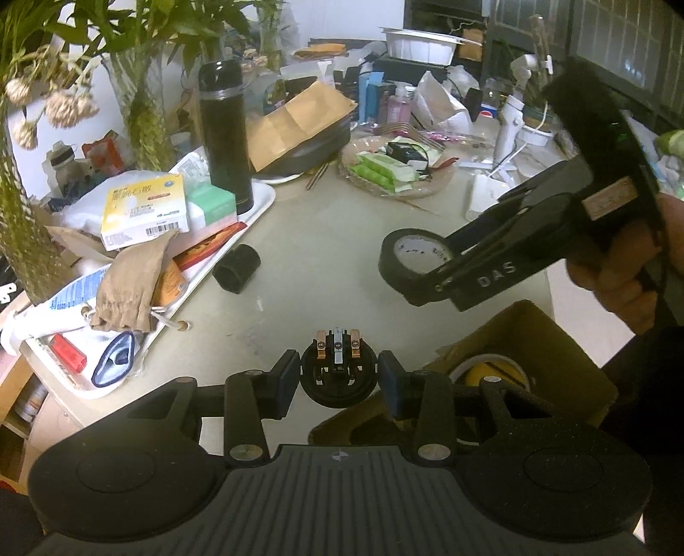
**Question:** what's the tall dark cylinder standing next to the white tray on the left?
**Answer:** It looks like a dark insulated bottle or thermos.

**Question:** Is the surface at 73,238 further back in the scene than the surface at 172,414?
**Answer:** yep

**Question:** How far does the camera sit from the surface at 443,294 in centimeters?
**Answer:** 17.8

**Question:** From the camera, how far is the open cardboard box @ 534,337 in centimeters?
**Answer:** 26.3

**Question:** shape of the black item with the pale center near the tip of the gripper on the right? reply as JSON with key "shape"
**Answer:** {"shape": "ring"}

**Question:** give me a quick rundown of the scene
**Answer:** A cluttered light-colored table holds a white tray of packages and small items, vases of plants on the left, and lots of bags and containers toward the back. A hand is holding a black gripper device on the right, and another black gripper fills the bottom of the view.

